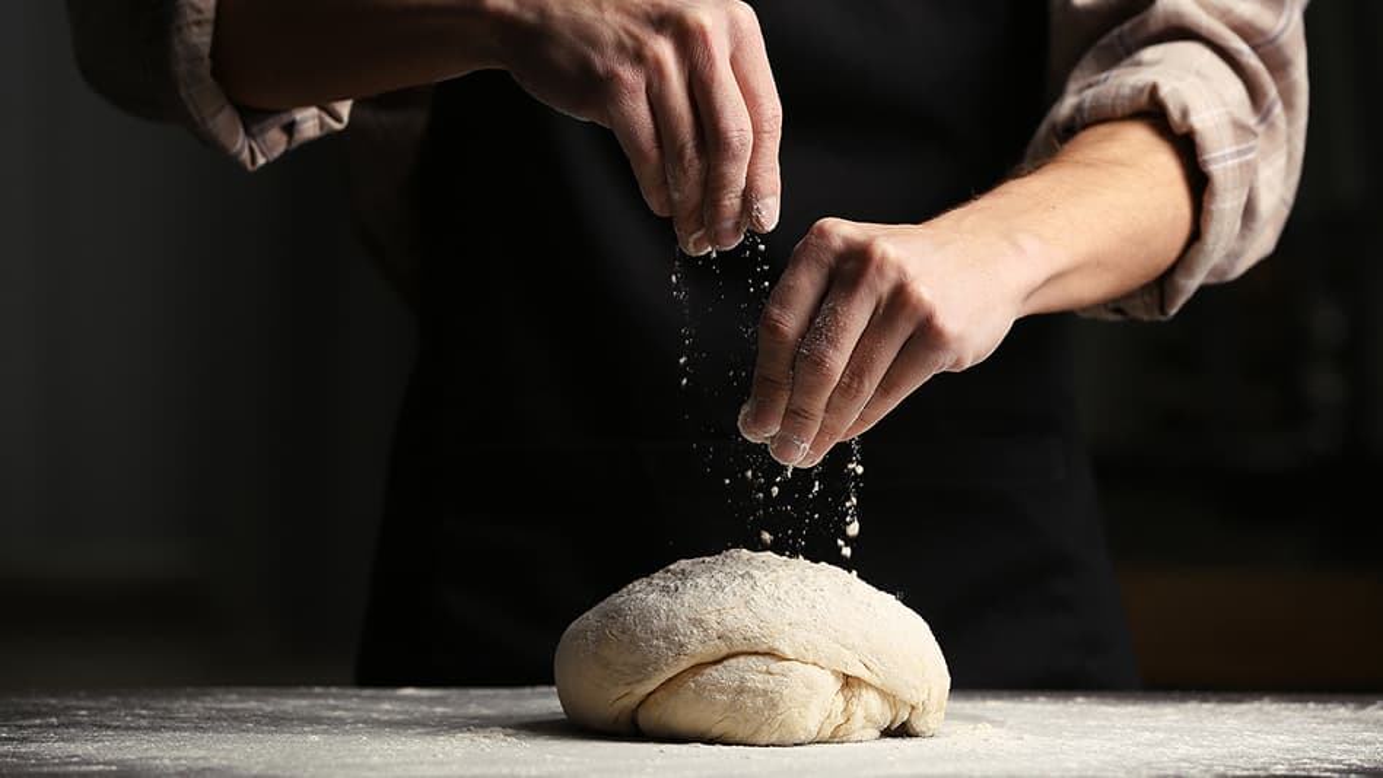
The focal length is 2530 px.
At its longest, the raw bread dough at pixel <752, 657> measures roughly 0.20 meters.
